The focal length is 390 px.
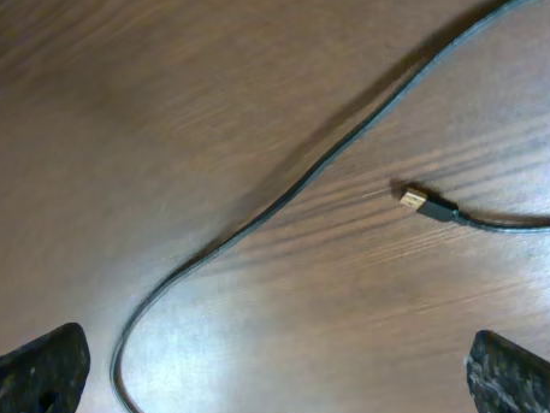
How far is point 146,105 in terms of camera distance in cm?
23.8

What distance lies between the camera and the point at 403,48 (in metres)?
0.204

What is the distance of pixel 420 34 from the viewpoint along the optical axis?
0.656ft

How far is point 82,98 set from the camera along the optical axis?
24.2 cm

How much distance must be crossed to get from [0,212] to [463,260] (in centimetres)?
32.3

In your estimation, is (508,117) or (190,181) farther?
(190,181)

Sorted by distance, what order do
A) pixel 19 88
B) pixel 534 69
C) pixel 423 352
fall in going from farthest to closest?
pixel 423 352 → pixel 19 88 → pixel 534 69

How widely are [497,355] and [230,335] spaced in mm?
239

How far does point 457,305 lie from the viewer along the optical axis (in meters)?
0.257

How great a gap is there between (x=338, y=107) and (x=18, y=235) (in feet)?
0.818

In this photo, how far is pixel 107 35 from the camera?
0.739ft

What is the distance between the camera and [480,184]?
0.224 m

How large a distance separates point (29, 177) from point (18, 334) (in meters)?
0.150

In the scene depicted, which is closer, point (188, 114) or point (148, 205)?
point (188, 114)

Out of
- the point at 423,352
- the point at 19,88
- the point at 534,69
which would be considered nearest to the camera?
the point at 534,69

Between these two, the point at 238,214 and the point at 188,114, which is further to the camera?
the point at 238,214

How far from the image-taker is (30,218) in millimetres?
284

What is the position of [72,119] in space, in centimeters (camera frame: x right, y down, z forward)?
(-12.8, -5.5, 24.9)

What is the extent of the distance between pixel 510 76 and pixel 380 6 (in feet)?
0.254

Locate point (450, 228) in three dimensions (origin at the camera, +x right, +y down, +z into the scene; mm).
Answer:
(108, 13, 237)

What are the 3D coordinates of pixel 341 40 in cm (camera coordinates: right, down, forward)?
(3.5, -8.9, 20.7)

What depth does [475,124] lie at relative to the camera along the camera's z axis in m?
0.212

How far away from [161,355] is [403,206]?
222mm
